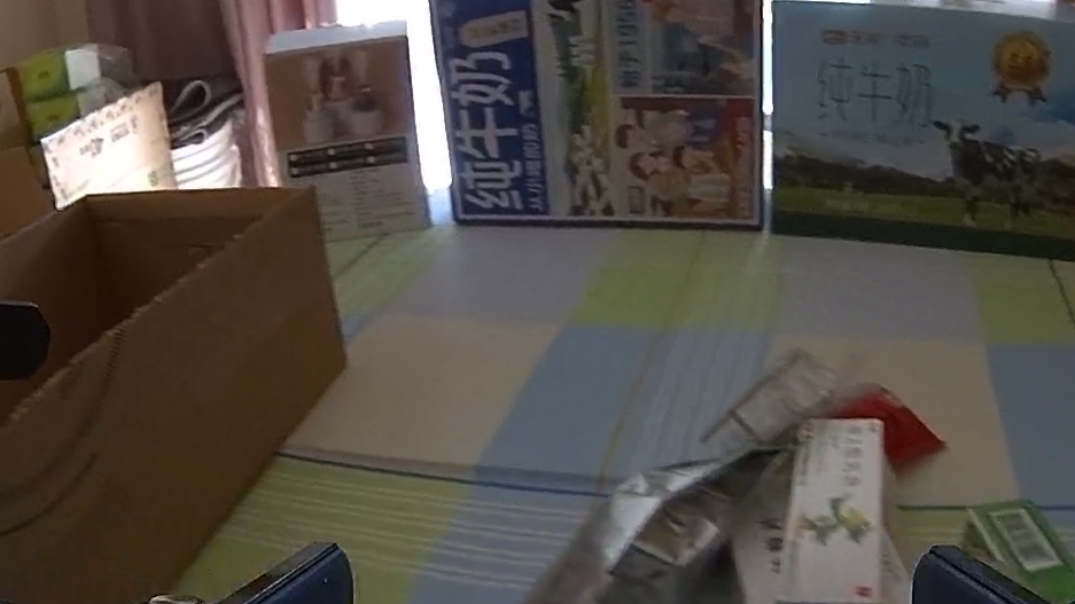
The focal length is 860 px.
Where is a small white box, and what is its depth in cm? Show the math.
Location: (836, 496)
Opposite edges: (785, 528), (885, 536)
Size in pixels = √((885 − 785)² + (536 − 528)²) = 100 px
True size ≈ 4.0 cm
Depth = focal length × true size ÷ size in pixels = 860 × 4.0 ÷ 100 = 34.4 cm
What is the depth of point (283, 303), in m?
0.472
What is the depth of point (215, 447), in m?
0.410
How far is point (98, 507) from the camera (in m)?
0.319
